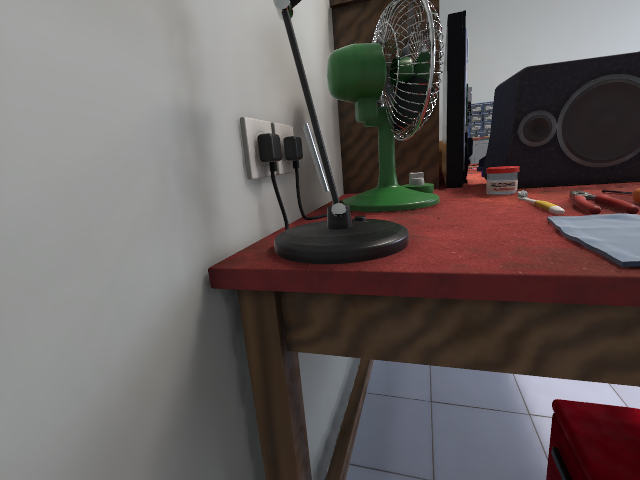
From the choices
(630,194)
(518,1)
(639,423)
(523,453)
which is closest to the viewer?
(630,194)

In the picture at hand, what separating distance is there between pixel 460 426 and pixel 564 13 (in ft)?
10.09

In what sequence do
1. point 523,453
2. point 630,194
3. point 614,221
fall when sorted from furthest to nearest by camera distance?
point 523,453, point 630,194, point 614,221

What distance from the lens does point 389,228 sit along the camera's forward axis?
0.40 metres

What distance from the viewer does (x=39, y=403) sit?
0.21 metres

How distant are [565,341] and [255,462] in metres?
0.43

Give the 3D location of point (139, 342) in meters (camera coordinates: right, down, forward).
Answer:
(-0.157, 0.089, 0.287)

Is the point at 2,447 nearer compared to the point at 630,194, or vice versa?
the point at 2,447

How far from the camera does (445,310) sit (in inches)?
13.29

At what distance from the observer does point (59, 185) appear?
22.5 cm

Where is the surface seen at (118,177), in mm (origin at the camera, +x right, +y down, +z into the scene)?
(-164, -51, 268)

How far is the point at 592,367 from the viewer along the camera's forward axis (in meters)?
0.31

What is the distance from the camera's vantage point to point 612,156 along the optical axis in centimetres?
72.7

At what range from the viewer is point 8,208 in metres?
0.20

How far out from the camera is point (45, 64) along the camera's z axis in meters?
0.22

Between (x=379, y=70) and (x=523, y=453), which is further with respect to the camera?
(x=523, y=453)

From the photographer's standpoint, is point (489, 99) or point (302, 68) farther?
point (489, 99)

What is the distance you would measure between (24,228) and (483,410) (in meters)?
1.29

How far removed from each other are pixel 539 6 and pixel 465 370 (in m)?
2.85

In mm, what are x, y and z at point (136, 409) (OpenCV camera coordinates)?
(-158, 146, 283)

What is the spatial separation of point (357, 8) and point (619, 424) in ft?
3.67

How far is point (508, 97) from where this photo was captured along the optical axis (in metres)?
0.80

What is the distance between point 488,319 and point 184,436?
0.33m
